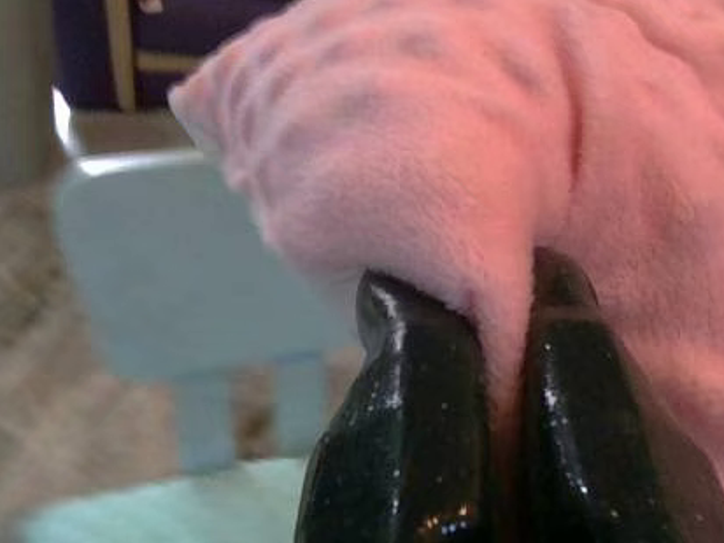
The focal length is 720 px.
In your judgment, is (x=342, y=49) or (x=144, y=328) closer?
(x=342, y=49)

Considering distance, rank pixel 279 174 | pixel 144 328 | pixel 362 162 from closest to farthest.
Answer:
pixel 362 162 < pixel 279 174 < pixel 144 328

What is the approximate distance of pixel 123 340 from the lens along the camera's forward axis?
577 millimetres

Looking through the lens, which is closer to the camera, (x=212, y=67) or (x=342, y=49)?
(x=342, y=49)

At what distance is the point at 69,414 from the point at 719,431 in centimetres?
118.0

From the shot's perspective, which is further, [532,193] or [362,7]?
[362,7]

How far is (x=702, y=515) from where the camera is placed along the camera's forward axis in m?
0.058

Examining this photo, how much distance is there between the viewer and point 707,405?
8.7 centimetres

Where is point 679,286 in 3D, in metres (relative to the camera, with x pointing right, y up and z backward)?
(0.045, -0.002, -0.096)

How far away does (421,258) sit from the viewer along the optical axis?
0.079m

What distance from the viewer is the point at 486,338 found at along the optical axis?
0.073 m

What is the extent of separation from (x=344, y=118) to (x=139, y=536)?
1.821 feet

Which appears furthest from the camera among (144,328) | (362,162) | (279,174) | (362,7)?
(144,328)

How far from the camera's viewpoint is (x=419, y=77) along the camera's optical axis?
0.098 metres

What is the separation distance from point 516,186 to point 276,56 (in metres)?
0.067

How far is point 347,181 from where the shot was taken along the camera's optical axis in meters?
0.087

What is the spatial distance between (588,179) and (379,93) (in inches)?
1.30

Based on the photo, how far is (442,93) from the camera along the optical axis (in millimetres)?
94

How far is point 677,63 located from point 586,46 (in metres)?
0.029

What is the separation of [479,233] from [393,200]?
0.037 feet

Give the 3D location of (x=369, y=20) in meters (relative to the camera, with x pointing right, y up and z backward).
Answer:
(0.001, 0.045, -0.125)

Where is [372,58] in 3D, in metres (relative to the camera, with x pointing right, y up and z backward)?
(0.002, 0.033, -0.109)

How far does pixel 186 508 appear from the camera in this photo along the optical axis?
0.602 metres
